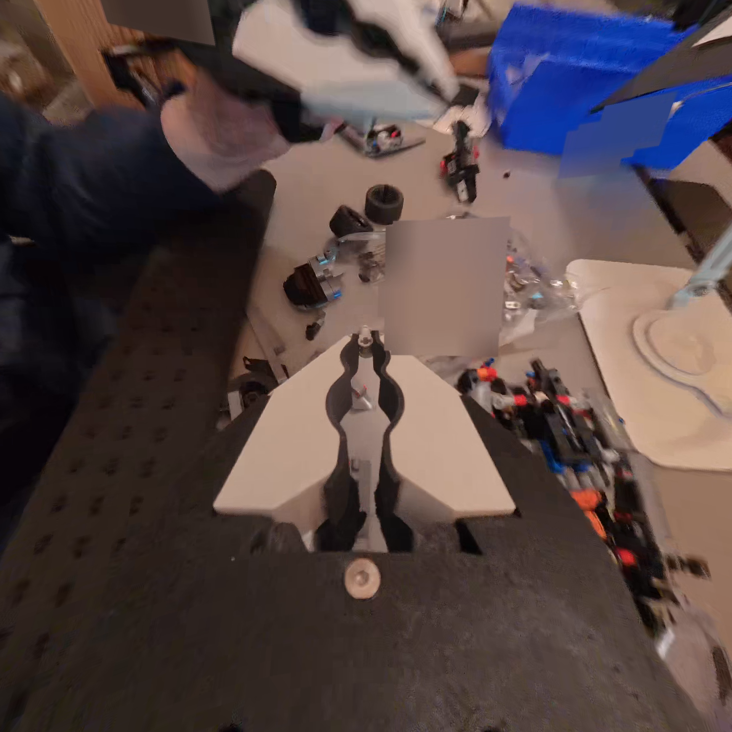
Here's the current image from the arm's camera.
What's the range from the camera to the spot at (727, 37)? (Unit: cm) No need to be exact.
27 centimetres
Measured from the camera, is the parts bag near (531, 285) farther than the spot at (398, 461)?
Yes
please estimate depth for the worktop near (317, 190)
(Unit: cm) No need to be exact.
38 centimetres
